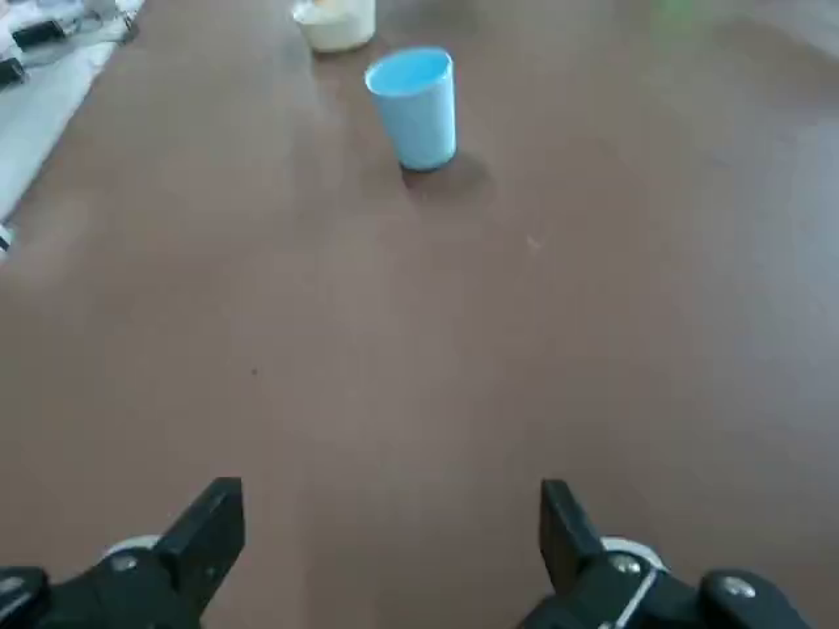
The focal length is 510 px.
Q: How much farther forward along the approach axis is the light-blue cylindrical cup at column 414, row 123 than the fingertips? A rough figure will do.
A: 12 in.
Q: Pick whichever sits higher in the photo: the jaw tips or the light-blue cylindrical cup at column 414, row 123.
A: The light-blue cylindrical cup at column 414, row 123.
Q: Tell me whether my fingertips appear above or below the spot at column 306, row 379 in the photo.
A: Below.
